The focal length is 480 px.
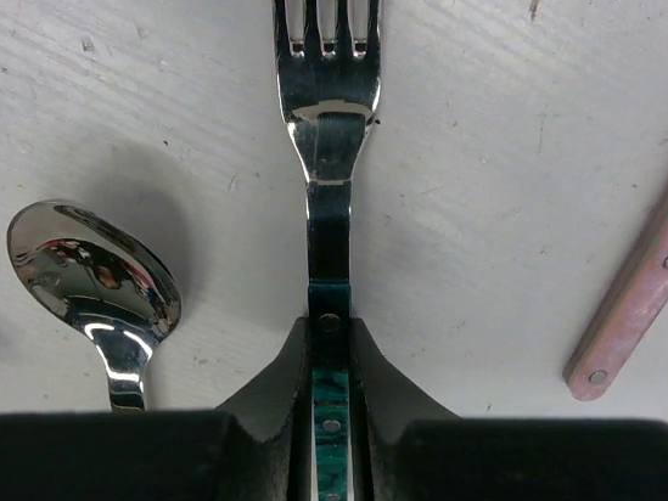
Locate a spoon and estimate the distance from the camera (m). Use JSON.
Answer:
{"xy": [99, 280], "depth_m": 0.114}

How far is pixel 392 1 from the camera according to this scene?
0.341 ft

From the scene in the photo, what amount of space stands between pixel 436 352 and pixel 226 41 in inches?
4.36

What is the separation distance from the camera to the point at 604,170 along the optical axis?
124 millimetres

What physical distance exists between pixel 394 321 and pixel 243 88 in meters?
0.08

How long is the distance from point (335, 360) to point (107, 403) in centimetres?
9.0

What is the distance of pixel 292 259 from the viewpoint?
0.14 metres

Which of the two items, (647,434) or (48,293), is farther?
(48,293)

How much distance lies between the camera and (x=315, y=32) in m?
0.10

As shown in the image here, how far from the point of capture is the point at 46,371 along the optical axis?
162mm

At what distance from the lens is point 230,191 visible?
5.00 inches

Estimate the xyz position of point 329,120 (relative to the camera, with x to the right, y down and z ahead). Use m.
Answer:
(-0.001, -0.030, 0.112)

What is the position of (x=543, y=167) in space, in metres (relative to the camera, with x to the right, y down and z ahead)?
(0.054, -0.022, 0.124)

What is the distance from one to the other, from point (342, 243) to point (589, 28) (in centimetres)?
7.6

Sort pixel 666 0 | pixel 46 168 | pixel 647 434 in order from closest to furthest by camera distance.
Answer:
pixel 647 434 → pixel 666 0 → pixel 46 168

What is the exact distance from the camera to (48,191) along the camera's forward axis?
12.7 centimetres

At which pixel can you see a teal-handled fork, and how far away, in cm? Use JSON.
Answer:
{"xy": [329, 141], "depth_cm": 11.4}

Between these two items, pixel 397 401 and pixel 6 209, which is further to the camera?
pixel 6 209

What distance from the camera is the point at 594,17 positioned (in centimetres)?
10.5
